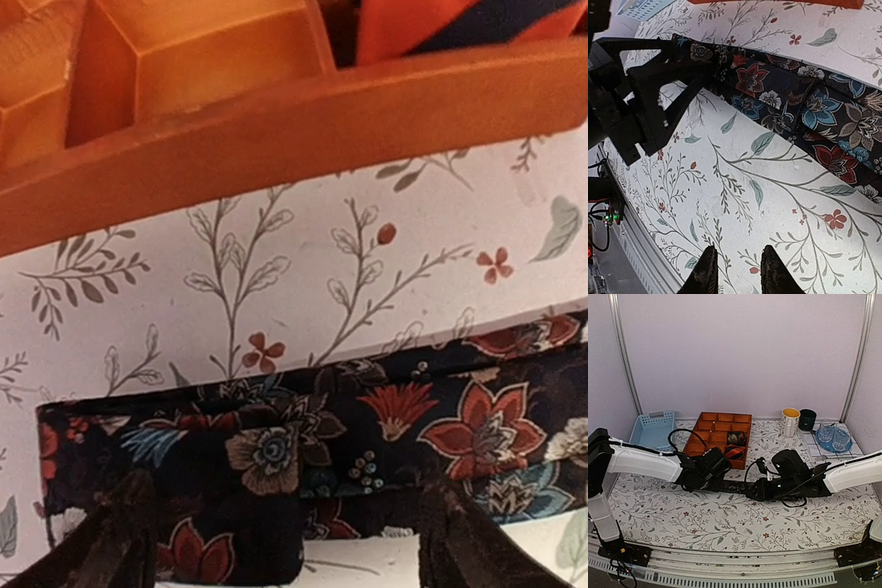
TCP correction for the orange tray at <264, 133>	0.7cm to the left, 6.5cm up.
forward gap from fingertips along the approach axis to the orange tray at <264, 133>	7.1cm.
